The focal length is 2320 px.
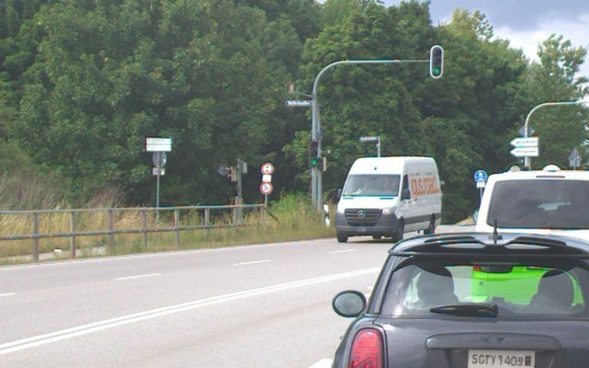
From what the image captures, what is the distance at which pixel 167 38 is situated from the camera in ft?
257

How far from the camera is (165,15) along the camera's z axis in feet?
258

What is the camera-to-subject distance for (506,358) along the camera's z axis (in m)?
11.1

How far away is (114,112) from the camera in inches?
3101

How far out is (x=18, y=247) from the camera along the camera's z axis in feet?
172

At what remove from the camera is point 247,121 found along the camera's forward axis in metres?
79.8

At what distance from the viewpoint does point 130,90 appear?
77.9 meters

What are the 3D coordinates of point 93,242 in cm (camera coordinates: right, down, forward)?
(-495, 142, 5747)

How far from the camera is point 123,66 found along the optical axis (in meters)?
78.3

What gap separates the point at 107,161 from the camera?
77578 millimetres

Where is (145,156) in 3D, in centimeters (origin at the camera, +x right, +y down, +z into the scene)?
(-494, -91, 7744)
